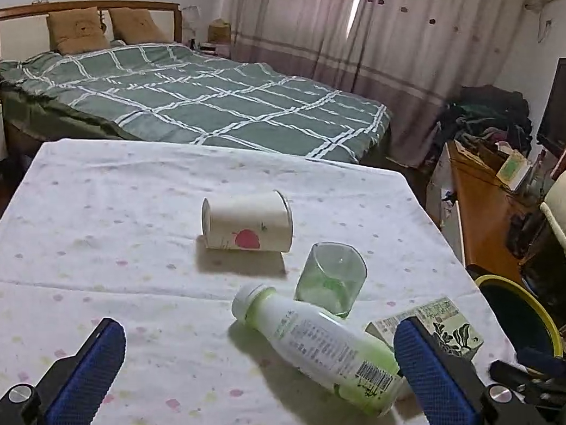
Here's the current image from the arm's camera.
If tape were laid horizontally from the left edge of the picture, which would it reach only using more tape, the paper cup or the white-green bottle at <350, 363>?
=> the white-green bottle
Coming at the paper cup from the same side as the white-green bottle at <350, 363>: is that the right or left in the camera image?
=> right
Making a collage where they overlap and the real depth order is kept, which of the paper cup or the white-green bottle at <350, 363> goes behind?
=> the paper cup
